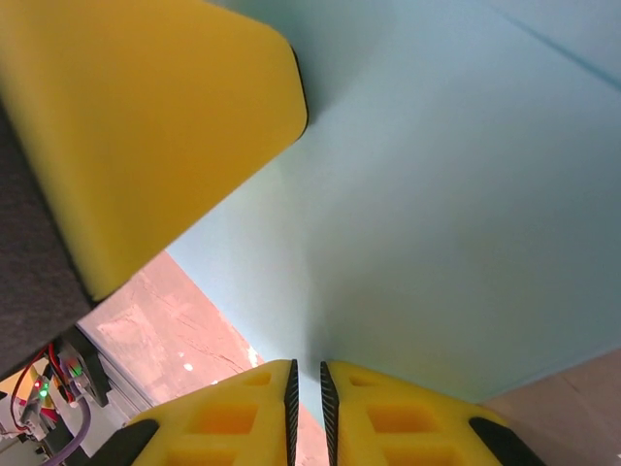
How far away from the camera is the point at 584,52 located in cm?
3.9

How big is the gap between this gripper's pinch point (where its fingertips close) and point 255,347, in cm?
2.5

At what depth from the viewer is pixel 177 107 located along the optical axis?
41 mm

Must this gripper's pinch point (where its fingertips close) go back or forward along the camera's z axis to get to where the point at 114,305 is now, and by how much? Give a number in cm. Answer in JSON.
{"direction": "forward", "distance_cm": 9.8}

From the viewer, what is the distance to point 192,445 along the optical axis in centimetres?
5.6

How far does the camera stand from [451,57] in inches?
1.83

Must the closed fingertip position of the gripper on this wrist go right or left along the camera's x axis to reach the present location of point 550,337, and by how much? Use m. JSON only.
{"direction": "right", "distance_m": 0.033}

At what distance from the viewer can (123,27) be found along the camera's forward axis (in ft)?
0.120

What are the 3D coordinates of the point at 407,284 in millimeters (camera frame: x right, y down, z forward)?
(17, 9, 66)

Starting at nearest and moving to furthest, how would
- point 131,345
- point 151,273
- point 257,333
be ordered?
point 257,333 < point 151,273 < point 131,345

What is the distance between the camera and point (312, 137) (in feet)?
0.215

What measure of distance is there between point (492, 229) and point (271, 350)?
0.072m

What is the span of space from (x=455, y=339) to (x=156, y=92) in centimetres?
5.8

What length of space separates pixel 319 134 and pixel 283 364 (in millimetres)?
50

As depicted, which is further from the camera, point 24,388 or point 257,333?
point 24,388

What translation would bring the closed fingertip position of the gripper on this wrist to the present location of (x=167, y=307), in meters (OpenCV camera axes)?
(-0.054, -0.008, 0.051)

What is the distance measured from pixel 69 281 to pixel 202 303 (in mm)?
87

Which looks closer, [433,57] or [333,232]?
[433,57]

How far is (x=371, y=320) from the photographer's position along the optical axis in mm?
76

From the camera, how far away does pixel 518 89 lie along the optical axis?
4.3 centimetres

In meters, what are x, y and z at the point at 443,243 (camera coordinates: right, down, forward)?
(0.021, 0.001, 0.058)

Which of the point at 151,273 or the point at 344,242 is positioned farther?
the point at 151,273

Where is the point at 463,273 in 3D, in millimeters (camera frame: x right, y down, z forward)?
(24, 6, 58)

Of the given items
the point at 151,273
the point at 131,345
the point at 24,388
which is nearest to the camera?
the point at 151,273

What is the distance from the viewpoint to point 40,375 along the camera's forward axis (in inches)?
13.37

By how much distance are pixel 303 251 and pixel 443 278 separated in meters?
0.030

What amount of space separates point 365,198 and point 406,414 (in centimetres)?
4.0
